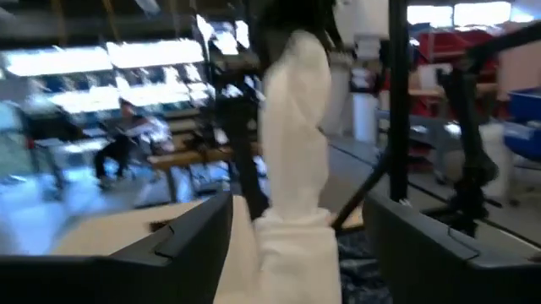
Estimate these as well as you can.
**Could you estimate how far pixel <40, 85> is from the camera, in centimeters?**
About 342.2 cm.

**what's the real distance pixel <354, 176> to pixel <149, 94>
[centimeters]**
The distance is about 286.5 cm.

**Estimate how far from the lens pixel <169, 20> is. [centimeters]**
That's 350.3 cm.

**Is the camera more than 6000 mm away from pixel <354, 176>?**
No

